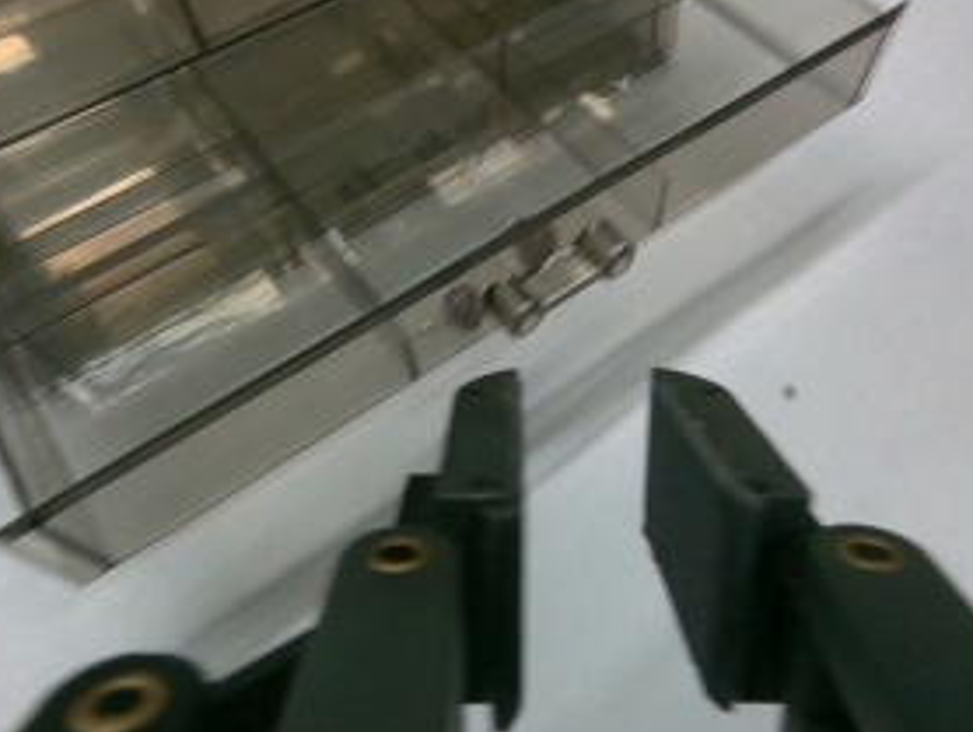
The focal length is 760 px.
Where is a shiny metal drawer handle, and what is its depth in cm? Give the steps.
Pixel: (593, 260)
Opposite edges: (496, 317), (629, 238)
Size in the image = sqrt((629 - 496)^2 + (317 - 238)^2) = 155 px
Actual size: about 3.5 cm
Depth = focal length * actual size / size in the image = 760 * 3.5 / 155 = 17.2 cm
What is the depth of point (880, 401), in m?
0.197
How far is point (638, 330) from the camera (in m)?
0.215
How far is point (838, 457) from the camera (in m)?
0.189
